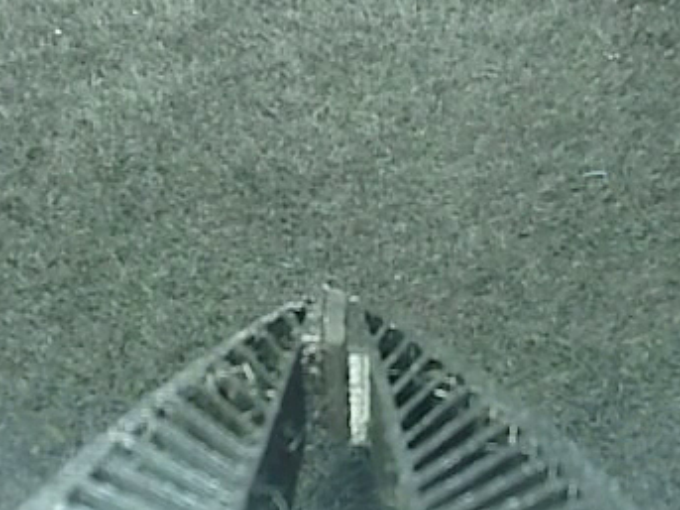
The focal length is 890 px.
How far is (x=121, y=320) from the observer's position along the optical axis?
0.147 m

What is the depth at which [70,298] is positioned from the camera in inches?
5.83

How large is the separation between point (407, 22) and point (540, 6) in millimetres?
21

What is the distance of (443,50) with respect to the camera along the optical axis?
5.52 inches

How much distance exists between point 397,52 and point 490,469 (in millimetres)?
71

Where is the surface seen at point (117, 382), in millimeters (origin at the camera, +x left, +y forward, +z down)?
(35, 146, 20)

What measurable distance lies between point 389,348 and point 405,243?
0.022 metres

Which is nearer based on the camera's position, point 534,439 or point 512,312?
point 534,439

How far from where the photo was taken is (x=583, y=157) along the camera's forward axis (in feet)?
0.446

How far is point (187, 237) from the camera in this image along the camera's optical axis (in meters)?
0.146

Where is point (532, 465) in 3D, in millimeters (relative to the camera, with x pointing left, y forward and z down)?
(-21, 97, 23)

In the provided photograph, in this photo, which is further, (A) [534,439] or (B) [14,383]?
(B) [14,383]

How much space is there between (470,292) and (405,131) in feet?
0.090

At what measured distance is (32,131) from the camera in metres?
0.150

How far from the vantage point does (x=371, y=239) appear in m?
0.141

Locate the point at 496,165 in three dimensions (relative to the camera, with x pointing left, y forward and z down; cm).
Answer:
(-2.5, 13.8, -1.4)

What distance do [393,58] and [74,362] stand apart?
70 millimetres

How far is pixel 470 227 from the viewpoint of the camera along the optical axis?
0.454ft

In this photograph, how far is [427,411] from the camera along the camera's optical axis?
10.8 cm

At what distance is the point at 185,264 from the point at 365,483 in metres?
0.044
